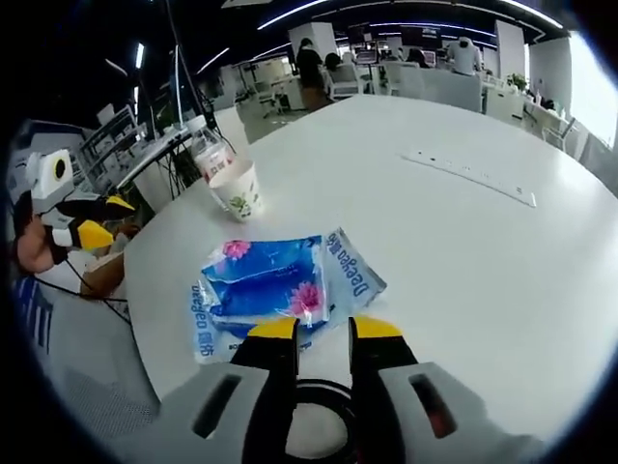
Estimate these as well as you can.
Q: what is distance of the point at <255, 67> to the camera
Reply in plain English.
A: I'd estimate 364.4 cm.
Q: What distance separates the point at <370, 117> from the camera? Reply in plain English.
A: I'd estimate 57.1 cm.
Q: For my depth test, please say which of the point at <235, 68> and the point at <354, 276> is the farther object. Reply in plain English.
A: The point at <235, 68> is further away.
Q: How far away does the point at <275, 316> sit from the point where this was shot? Reply in plain English.
A: It's 17.9 cm away.
Q: What distance separates the point at <235, 68> from the point at <255, 67>? Reply in plain English.
A: I get 52.3 cm.
Q: Camera-to-point at <466, 149> range? Reply in plain English.
A: That's 35.9 cm.
